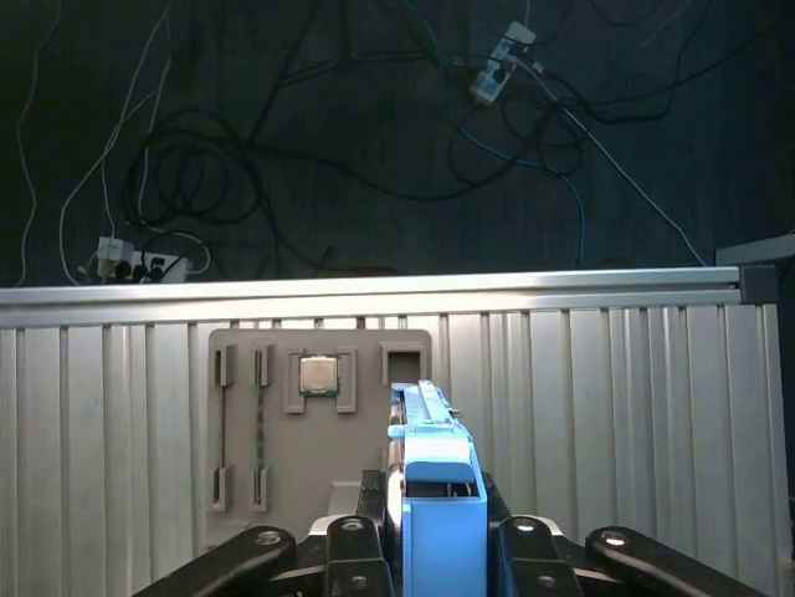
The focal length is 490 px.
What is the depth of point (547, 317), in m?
0.474
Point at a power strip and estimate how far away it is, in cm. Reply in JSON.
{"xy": [492, 80], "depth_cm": 128.3}
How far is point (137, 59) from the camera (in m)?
1.272
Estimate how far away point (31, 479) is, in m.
0.451
